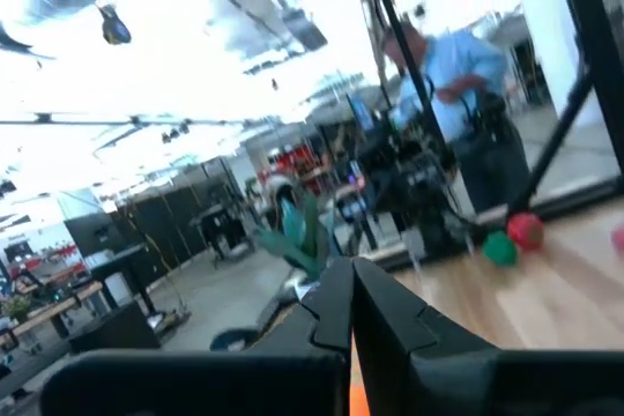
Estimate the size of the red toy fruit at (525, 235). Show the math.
Physical span ≈ 6.3 cm
Opposite edges: (525, 213), (525, 250)
Span in pixels = 250 - 213 = 37 px
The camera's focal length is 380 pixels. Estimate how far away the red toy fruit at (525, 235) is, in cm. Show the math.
Depth = focal length × physical span / span in pixels = 380 × 6.3 / 37 = 64.7 cm
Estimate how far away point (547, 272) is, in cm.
52.2
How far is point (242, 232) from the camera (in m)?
4.82
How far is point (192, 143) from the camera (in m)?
4.74
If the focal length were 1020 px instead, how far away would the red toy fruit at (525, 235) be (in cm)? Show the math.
Depth = focal length × physical span / span in pixels = 1020 × 6.3 / 37 = 173.7 cm
